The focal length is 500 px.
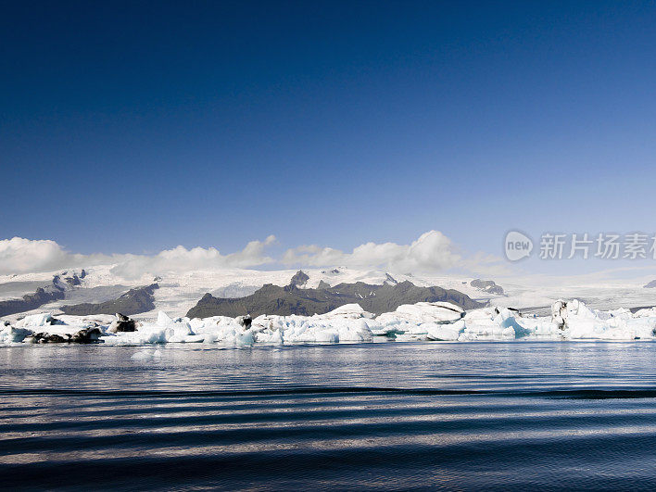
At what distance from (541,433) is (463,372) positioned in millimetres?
13605

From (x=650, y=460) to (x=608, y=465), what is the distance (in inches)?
24.2

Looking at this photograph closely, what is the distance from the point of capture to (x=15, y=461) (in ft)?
19.7

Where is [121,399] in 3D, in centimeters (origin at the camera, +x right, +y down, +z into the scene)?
(-531, 398, 1292)

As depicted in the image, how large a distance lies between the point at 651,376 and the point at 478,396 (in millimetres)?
9319

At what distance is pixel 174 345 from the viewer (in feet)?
218

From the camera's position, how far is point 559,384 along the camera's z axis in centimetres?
1526

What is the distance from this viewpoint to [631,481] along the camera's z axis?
4793 millimetres

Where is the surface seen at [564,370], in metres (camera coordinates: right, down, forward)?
(10.41, 5.47, 21.54)

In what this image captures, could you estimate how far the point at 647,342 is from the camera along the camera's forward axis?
183 ft

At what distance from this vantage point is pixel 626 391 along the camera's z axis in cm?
1325

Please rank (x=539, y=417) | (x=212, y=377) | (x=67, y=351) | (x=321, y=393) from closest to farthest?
(x=539, y=417), (x=321, y=393), (x=212, y=377), (x=67, y=351)

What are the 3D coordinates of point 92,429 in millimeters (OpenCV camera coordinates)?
(-3941, 3076, 8394)

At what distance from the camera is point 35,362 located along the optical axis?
32.2 meters

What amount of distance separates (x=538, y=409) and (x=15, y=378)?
66.2 feet

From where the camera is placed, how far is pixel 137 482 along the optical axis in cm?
500

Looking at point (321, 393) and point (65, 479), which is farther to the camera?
point (321, 393)

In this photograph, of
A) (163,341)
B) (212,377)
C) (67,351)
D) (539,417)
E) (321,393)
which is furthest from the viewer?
(163,341)

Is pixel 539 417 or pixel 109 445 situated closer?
pixel 109 445

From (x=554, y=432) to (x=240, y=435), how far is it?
487cm

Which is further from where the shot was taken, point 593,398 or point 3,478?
point 593,398

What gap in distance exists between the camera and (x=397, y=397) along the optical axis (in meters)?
12.6

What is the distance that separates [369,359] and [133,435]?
2583 cm
